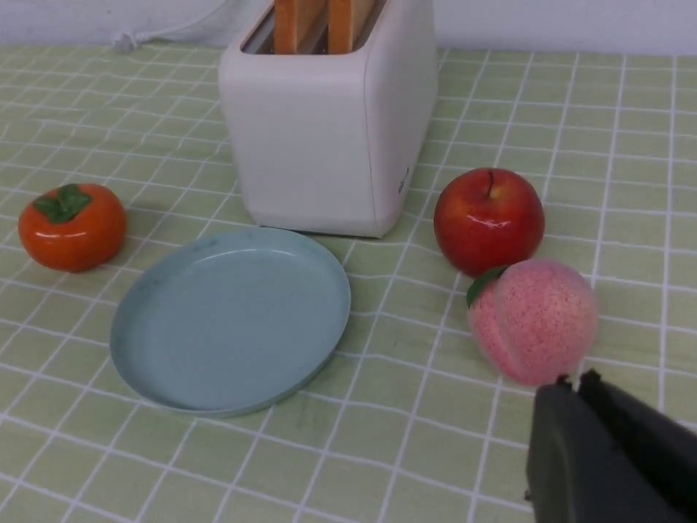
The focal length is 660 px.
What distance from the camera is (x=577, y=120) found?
663 mm

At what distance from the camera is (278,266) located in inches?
21.98

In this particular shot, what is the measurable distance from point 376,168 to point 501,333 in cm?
15.7

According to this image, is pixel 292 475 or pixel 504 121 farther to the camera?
pixel 504 121

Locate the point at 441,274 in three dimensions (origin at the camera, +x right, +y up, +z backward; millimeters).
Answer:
(74, -10, -530)

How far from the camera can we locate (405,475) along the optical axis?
41.1 cm

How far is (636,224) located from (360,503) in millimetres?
322

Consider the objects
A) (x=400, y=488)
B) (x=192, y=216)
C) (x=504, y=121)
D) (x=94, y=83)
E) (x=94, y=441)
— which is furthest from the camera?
(x=94, y=83)

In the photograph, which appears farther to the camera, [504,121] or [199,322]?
[504,121]

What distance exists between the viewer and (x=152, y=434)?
458 mm

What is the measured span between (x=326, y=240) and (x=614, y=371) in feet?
0.829

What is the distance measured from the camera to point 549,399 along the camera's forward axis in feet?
0.339

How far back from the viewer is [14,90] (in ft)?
2.917

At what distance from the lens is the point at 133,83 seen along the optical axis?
2.777 ft

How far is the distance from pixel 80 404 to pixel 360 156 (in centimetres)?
28.0

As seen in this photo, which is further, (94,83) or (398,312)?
(94,83)

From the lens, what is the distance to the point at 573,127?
65.5 centimetres

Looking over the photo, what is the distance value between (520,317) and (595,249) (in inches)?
6.24

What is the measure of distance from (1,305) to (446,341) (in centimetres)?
39.2

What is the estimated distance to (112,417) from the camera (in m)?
0.472

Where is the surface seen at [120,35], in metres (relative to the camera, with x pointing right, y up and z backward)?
(-0.317, 0.315, -0.914)

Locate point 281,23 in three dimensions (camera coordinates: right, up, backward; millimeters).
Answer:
(-48, 170, -473)

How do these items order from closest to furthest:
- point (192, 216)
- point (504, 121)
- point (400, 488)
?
point (400, 488), point (192, 216), point (504, 121)
